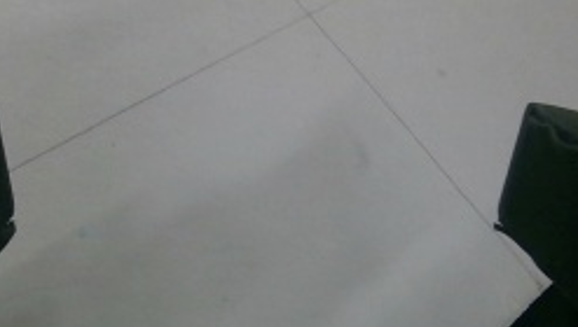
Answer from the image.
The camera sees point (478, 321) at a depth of 14.4 cm.
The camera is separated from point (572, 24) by 20.3 cm.
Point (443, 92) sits 17.3 cm from the camera.
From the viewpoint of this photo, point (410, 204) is 15.3 cm away.
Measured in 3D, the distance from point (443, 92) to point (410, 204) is 4.3 cm.
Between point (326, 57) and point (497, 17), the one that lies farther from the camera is point (497, 17).
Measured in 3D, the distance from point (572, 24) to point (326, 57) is 10.2 cm.
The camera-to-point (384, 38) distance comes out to 17.6 cm.
